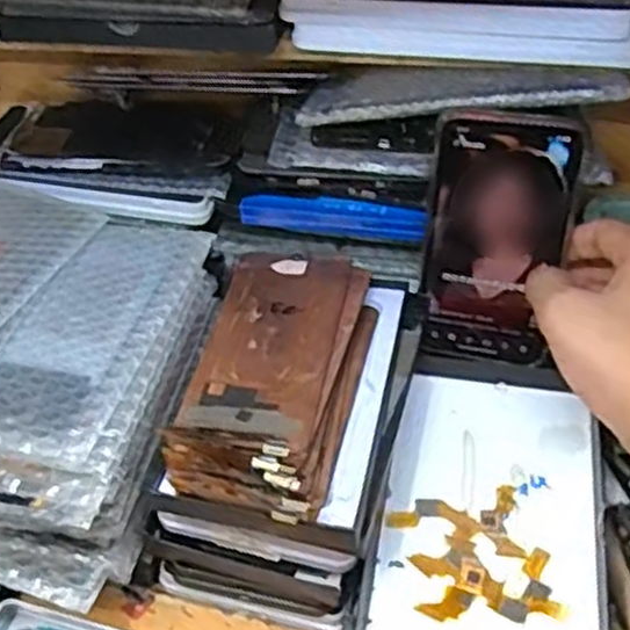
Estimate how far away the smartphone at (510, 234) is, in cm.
47.2
